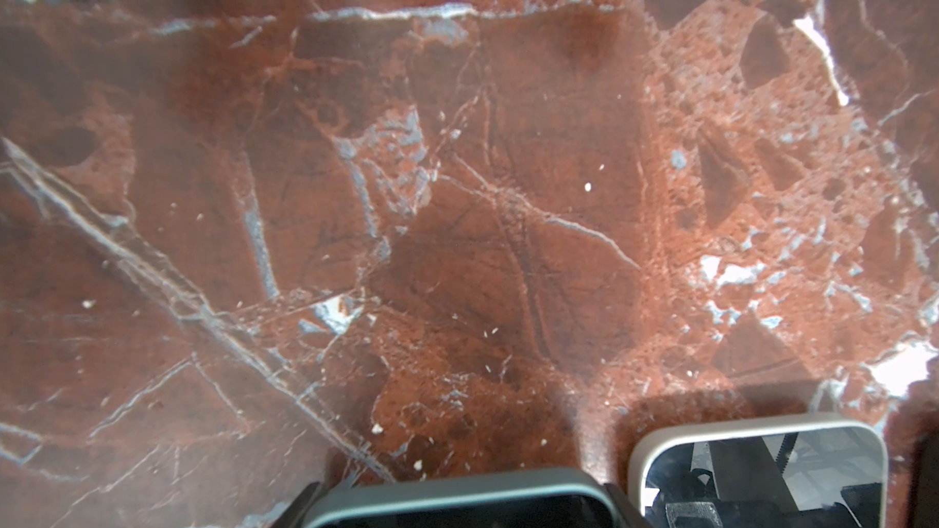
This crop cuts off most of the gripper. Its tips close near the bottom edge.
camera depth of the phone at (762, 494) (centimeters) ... 9.9
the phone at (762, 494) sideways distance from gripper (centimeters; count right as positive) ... +8.5
